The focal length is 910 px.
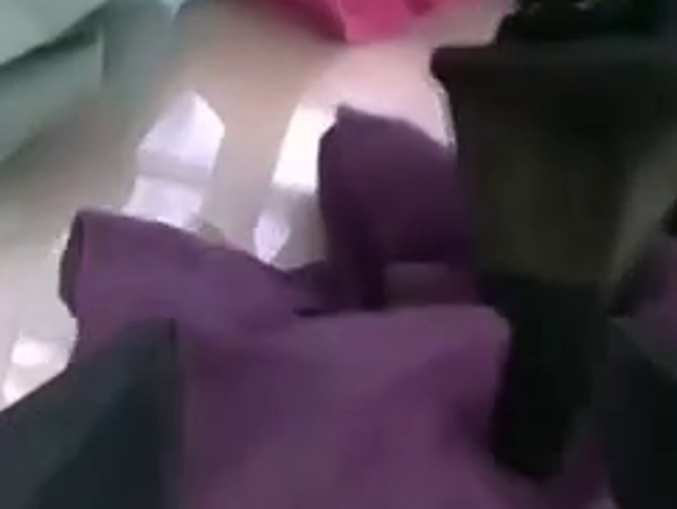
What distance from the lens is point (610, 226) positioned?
156 millimetres

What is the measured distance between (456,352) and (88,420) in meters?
0.10

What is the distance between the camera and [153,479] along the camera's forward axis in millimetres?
91

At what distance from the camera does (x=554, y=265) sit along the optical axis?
16.2 centimetres

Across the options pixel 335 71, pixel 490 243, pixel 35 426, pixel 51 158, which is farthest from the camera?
pixel 335 71

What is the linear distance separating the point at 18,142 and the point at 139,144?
0.149ft

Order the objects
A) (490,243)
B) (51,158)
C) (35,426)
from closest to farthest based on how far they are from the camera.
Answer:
(35,426), (490,243), (51,158)

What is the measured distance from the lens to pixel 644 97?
15.2 cm

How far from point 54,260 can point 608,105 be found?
14.4 cm

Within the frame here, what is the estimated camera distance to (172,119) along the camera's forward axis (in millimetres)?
283

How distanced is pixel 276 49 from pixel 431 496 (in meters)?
0.21

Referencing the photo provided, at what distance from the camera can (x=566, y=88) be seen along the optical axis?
0.16 m

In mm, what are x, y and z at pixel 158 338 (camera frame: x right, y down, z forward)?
(-19, 9, 96)

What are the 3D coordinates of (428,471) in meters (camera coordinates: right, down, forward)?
(0.016, 0.038, 0.164)

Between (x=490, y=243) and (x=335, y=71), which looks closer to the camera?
(x=490, y=243)

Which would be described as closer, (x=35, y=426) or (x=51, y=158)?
(x=35, y=426)

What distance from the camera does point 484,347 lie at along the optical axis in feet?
0.55

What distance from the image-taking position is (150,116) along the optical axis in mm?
279

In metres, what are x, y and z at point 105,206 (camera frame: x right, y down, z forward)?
(-0.065, -0.013, 0.249)

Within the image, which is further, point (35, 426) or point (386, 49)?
point (386, 49)

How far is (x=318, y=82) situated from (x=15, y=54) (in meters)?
0.13

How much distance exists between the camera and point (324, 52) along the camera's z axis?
1.106 ft

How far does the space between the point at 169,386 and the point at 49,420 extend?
0.068 ft
